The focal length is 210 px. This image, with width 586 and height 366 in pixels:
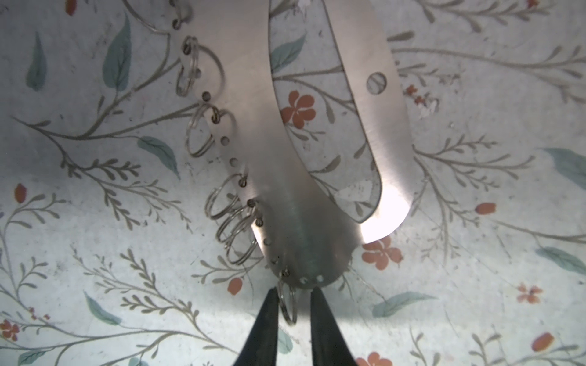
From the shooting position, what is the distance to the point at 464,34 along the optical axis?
0.265 feet

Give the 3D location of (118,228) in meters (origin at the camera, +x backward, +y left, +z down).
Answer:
(-0.114, 0.097, 0.024)

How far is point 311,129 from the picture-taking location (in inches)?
3.68

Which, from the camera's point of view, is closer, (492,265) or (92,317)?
(492,265)

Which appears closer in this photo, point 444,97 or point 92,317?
point 444,97

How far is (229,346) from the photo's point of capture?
0.395 feet

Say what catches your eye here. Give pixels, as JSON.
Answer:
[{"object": "wire ring", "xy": [287, 304]}]

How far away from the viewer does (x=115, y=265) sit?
11.9 centimetres

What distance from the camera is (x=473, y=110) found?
0.09 meters

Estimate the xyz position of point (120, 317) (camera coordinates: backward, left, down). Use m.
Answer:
(-0.126, 0.106, 0.077)

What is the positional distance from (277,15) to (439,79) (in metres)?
0.07

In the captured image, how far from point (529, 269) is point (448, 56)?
97 mm

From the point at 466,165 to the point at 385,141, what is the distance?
1.42 inches

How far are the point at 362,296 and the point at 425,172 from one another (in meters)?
0.06

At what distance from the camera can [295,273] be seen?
0.350ft

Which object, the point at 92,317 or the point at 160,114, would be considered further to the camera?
the point at 92,317

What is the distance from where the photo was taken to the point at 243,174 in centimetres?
10.1

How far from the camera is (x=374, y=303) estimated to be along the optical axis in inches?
4.15
